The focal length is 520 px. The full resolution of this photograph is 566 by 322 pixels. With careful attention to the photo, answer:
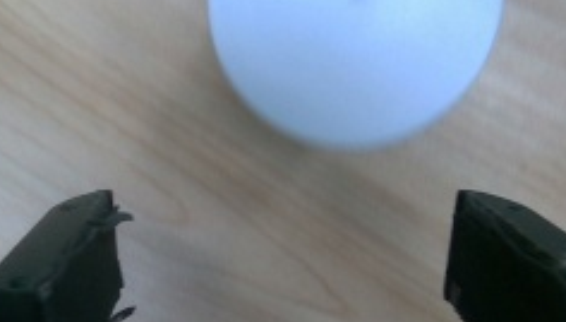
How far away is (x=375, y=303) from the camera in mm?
135

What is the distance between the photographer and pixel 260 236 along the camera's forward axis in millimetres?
130

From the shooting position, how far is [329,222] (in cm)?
13.1

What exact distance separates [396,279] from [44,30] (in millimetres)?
105

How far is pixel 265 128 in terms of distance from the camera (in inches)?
4.95

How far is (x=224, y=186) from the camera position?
127mm

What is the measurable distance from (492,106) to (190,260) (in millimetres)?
82

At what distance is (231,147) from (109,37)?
3.8 centimetres

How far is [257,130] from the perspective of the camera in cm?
12.6

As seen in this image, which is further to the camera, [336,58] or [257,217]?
[257,217]

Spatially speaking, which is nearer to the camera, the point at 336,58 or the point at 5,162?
the point at 336,58

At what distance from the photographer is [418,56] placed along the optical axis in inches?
2.97

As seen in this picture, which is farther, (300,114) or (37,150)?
(37,150)

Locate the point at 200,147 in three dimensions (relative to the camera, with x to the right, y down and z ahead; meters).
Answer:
(-0.020, -0.003, 0.125)

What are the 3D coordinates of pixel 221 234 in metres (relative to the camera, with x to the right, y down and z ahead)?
(-0.015, 0.018, 0.129)

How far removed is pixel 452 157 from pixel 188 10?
72 millimetres

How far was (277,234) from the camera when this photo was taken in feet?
0.427

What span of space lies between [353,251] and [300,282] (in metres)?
0.016

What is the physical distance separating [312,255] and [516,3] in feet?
0.248

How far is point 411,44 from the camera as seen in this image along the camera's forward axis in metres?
0.075

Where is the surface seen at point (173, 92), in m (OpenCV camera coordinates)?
(-0.026, -0.016, 0.123)
